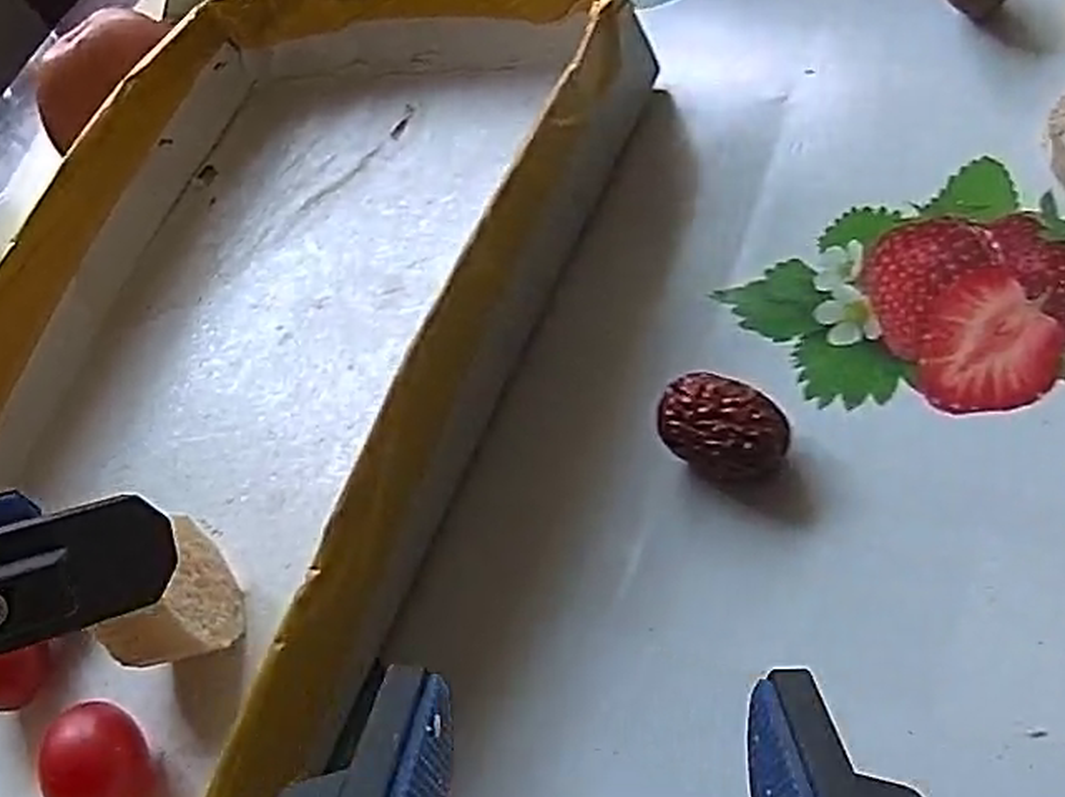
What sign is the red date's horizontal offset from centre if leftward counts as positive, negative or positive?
negative
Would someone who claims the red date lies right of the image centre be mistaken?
no
